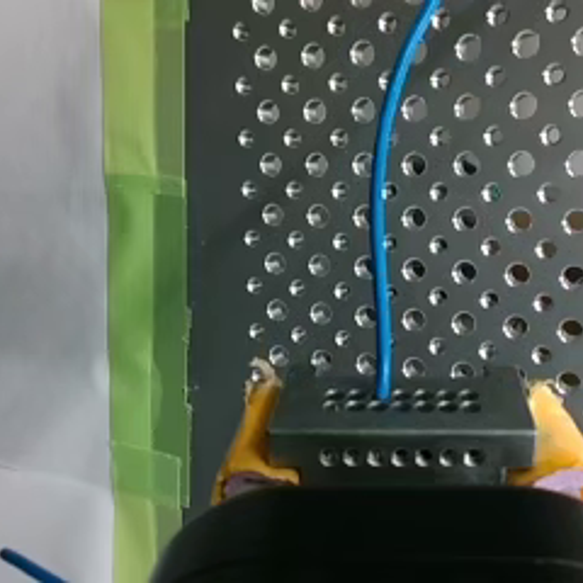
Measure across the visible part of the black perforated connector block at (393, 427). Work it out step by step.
Actual size ≈ 3.9 cm
Edges: (270, 427), (533, 427)
Size in pixels = 533 - 270 = 263 px
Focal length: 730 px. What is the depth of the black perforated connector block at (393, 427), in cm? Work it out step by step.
Depth = focal length * actual size / size in pixels = 730 * 3.9 / 263 = 10.8 cm
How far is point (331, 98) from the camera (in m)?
0.279
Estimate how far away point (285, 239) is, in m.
0.298
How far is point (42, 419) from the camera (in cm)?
36.7
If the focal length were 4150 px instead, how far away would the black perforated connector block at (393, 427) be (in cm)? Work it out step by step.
Depth = focal length * actual size / size in pixels = 4150 * 3.9 / 263 = 61.5 cm
